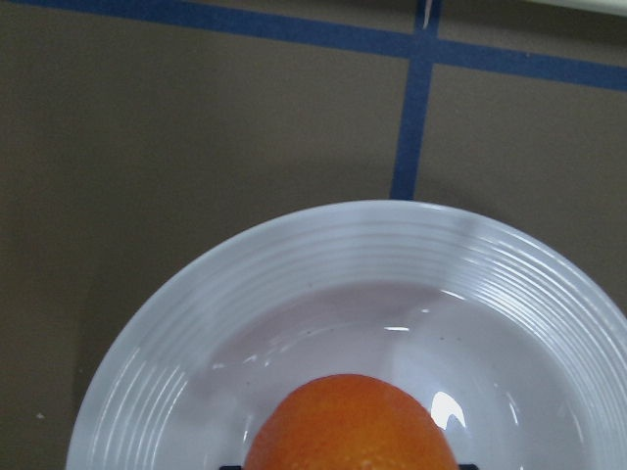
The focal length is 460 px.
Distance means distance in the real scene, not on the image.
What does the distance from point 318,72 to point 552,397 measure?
154 millimetres

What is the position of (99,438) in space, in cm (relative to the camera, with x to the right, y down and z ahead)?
(-7.2, 6.8, 15.4)

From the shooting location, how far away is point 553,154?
0.190 meters

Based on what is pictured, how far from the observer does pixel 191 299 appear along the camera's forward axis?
0.502 feet

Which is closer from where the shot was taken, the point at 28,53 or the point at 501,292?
the point at 501,292

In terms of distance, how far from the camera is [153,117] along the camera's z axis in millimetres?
185

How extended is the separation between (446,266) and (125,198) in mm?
128

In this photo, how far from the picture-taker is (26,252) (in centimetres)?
18.6

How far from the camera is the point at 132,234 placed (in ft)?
0.612

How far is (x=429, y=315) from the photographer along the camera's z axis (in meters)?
0.170

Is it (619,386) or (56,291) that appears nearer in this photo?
(619,386)

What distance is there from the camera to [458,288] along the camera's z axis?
0.526 ft

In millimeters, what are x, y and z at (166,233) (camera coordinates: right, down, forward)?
(-61, -2, 187)

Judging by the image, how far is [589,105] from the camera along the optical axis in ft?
0.621

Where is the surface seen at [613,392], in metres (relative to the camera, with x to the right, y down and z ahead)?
(0.107, 0.055, 0.162)

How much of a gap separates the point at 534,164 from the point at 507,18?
61 millimetres

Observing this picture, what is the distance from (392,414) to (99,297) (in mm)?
127

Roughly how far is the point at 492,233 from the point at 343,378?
7.0 cm

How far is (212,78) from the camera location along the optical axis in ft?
0.606

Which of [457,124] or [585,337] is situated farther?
[457,124]

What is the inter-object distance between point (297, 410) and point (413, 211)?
0.074 meters
